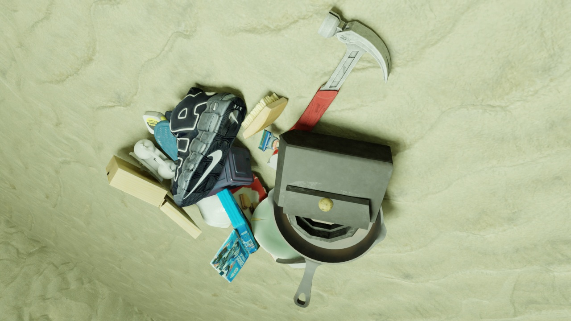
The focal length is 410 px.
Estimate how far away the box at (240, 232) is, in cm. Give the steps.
Edge pixels: (229, 189), (221, 276)
Real size ≈ 19.8 cm
Size in the image = √((229 − 221)² + (276 − 189)²) = 87 px
Depth = focal length × real size / size in the image = 410 × 19.8 / 87 = 93.3 cm
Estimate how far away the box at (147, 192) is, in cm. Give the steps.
Edge pixels: (106, 171), (201, 231)
Real size ≈ 29.4 cm
Size in the image = √((201 − 106)² + (231 − 171)²) = 112 px
Depth = focal length × real size / size in the image = 410 × 29.4 / 112 = 107.6 cm
